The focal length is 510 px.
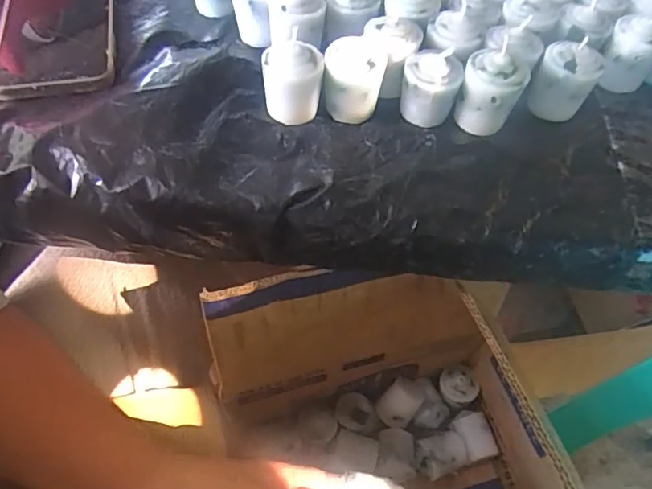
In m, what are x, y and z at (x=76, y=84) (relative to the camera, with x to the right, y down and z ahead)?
(-0.163, -0.105, 0.336)

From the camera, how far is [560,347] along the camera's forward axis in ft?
2.433

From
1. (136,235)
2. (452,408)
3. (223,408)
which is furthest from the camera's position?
(452,408)

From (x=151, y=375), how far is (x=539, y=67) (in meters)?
0.350

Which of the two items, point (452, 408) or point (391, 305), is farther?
point (452, 408)

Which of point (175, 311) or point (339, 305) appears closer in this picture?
point (339, 305)

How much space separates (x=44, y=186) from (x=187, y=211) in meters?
0.083

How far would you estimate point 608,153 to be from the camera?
0.333m

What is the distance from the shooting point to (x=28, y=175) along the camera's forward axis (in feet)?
0.973

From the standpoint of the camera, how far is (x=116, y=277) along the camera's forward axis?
0.384 meters

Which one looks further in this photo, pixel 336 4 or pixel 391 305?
pixel 391 305

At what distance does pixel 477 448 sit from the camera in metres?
0.494

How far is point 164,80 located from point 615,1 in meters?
0.318

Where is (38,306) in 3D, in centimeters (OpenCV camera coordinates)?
(-20.8, 4.5, 37.1)

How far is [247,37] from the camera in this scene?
373mm

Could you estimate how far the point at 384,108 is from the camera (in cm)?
34.9

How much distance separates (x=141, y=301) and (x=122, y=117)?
0.464 ft

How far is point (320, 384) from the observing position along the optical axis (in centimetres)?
46.9

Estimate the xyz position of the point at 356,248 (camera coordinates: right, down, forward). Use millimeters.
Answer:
(19, 2, 312)

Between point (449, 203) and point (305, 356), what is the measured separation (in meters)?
0.177

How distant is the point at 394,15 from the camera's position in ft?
1.090

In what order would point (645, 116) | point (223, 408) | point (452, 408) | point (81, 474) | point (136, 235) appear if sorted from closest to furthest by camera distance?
point (81, 474) → point (136, 235) → point (645, 116) → point (223, 408) → point (452, 408)

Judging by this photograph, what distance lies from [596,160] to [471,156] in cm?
8.0
